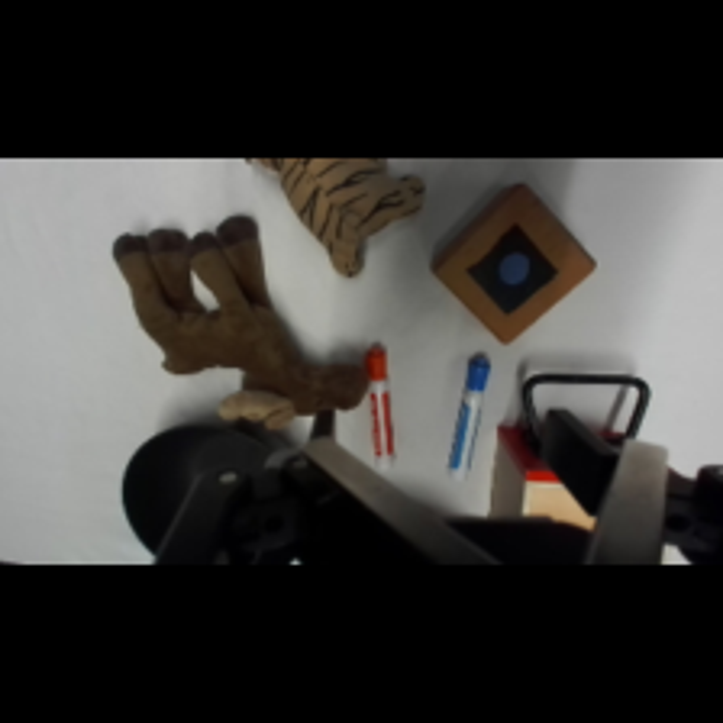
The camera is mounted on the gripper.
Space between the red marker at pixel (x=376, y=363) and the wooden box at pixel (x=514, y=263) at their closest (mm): 80
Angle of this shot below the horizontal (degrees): 71
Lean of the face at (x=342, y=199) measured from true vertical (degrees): 64
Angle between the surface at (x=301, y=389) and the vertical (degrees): 83
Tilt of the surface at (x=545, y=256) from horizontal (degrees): 2
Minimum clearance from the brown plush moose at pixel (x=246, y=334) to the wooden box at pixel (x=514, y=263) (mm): 99
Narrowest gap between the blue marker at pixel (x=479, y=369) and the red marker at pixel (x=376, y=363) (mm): 58
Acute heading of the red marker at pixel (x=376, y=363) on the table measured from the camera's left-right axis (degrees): 84
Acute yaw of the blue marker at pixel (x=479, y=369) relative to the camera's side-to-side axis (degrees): 86
